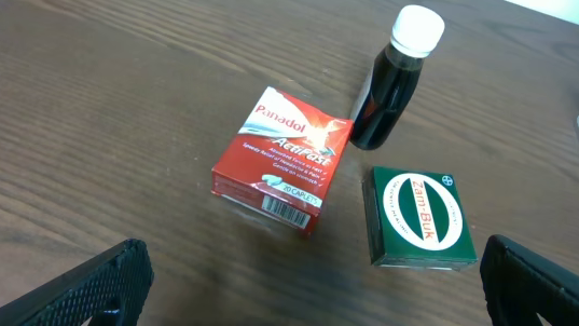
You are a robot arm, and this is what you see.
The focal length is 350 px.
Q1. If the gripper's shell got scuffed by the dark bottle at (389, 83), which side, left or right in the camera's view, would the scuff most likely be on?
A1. right

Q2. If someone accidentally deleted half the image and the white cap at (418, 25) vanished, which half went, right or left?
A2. right

